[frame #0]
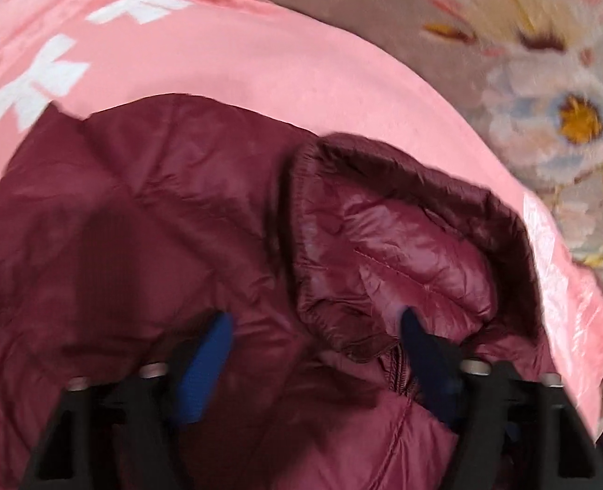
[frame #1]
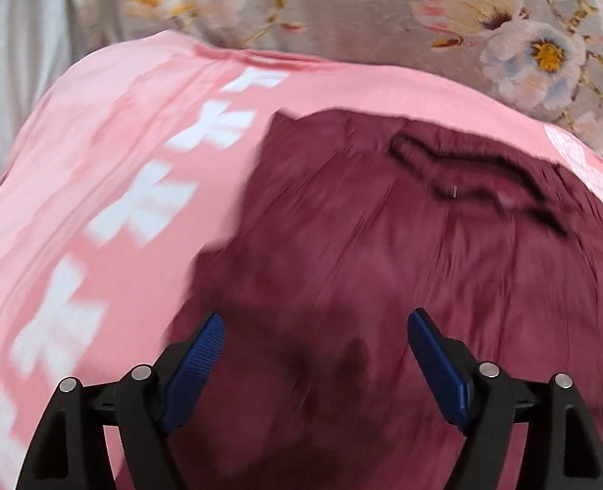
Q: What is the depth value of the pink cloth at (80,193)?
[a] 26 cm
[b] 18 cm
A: [a]
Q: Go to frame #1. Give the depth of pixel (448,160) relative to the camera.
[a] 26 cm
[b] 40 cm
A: [a]
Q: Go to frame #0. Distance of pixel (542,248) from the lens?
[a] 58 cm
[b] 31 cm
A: [b]
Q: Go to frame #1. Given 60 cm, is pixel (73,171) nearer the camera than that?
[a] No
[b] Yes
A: [b]
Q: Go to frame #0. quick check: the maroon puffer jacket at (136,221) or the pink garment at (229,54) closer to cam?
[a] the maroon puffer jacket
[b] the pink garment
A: [a]
